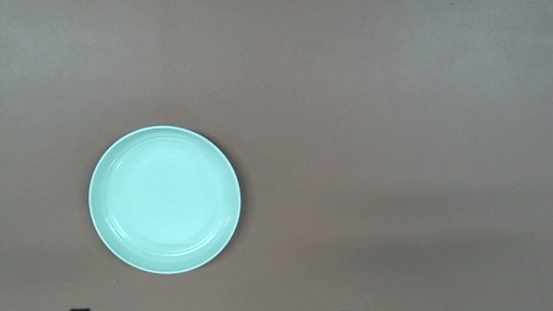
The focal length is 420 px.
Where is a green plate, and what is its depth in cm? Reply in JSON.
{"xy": [165, 200], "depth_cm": 56.6}
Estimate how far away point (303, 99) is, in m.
0.551
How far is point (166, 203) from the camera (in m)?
0.567
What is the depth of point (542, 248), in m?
0.587
